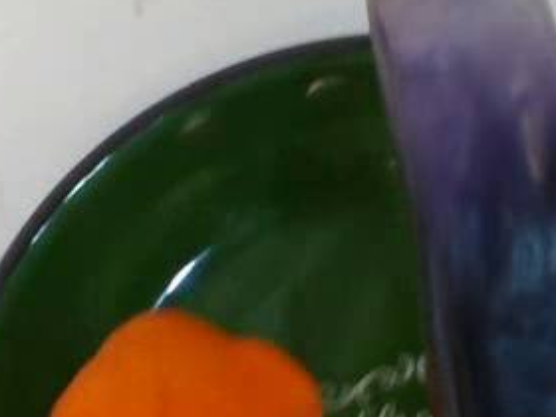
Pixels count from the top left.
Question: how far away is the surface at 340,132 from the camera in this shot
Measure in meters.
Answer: Depth: 0.326 meters.

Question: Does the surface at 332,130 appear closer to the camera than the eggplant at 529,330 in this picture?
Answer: No.

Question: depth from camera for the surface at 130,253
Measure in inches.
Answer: It's roughly 12.8 inches from the lens.

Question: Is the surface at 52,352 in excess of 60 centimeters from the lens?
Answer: No.

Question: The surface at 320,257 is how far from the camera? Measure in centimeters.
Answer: 32.8 centimeters from the camera.

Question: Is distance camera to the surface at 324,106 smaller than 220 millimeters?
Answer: No.

